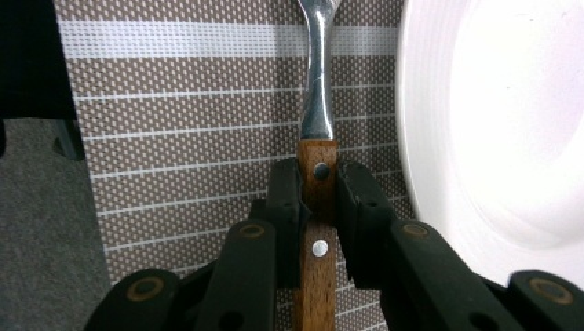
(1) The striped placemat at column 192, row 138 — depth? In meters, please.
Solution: ~0.105 meters
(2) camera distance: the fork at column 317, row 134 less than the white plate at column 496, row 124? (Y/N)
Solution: Y
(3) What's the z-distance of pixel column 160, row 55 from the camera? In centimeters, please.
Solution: ~9.8 centimeters
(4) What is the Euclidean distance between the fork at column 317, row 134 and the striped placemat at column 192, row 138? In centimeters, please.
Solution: ~4.5 centimeters
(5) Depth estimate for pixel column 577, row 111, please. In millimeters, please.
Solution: ~154 millimeters
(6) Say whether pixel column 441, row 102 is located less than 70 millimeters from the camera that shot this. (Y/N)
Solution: N
